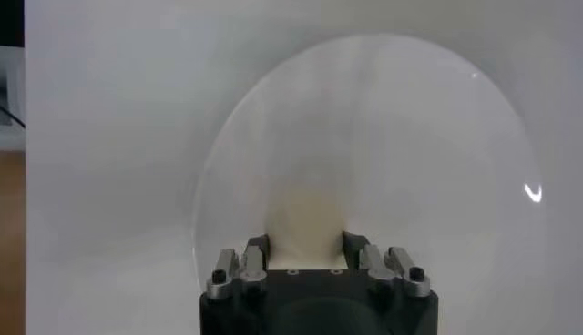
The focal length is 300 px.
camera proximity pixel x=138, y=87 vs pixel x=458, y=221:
Pixel x=138, y=87.
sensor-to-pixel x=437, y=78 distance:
252 millimetres.
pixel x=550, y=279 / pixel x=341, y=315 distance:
312 millimetres.
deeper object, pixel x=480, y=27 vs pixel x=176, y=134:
Pixel x=480, y=27.
